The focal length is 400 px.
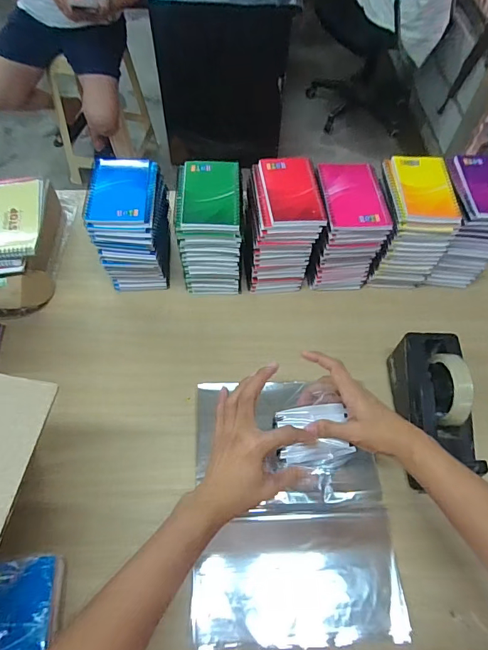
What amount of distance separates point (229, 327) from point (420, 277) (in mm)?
349

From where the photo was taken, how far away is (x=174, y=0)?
1817 millimetres

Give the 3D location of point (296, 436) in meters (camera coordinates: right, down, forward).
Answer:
(0.055, 0.116, 0.421)

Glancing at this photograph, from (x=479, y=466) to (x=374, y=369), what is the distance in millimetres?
213

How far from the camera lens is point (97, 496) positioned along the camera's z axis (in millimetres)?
569

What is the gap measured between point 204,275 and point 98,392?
25.4 cm

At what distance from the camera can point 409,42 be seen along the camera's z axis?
217.0 centimetres

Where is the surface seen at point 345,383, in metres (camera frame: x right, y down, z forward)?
(0.115, 0.066, 0.455)

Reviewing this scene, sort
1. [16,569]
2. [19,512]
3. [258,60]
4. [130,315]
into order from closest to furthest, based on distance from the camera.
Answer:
1. [16,569]
2. [19,512]
3. [130,315]
4. [258,60]

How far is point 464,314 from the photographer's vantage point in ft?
2.36

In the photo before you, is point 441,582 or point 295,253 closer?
point 441,582

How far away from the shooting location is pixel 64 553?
1.699ft

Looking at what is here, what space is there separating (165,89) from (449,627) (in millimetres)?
2424

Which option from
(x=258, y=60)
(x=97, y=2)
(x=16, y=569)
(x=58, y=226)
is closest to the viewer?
(x=16, y=569)

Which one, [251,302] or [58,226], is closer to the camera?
[251,302]

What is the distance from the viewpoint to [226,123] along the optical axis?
2.28 meters

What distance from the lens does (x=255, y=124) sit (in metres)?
2.26

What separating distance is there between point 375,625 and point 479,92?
2.49 metres

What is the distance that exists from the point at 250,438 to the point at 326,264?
1.222 feet

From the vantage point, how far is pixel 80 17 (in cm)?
149.5

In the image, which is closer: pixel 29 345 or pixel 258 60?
pixel 29 345

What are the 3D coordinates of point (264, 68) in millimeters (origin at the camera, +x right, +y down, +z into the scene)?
(104, -1310, 2057)

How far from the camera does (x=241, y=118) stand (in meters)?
2.25
